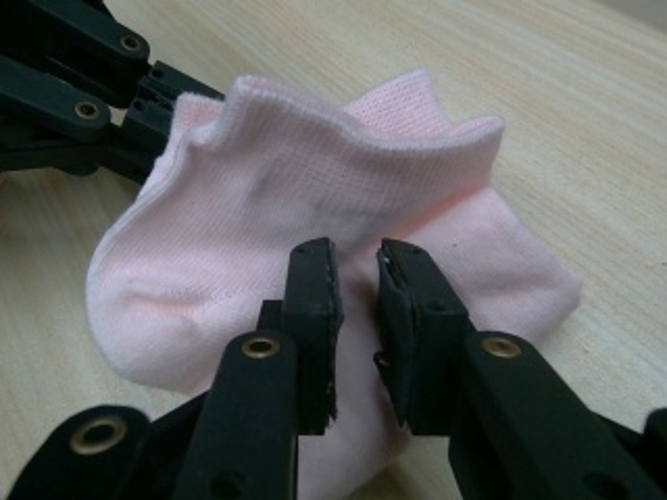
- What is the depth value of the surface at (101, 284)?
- 8.7 cm
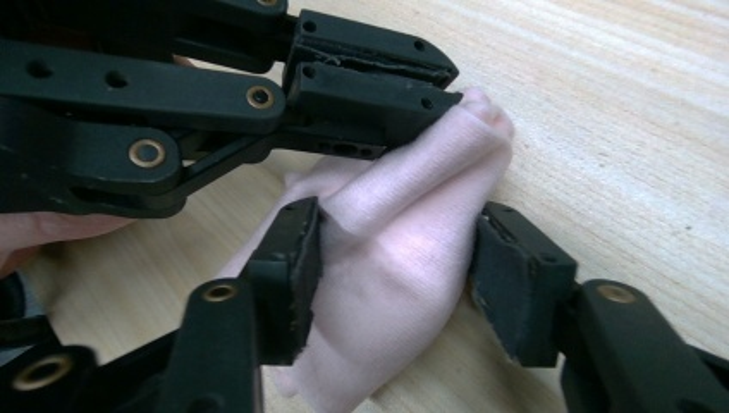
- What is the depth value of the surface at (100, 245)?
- 15.5 cm
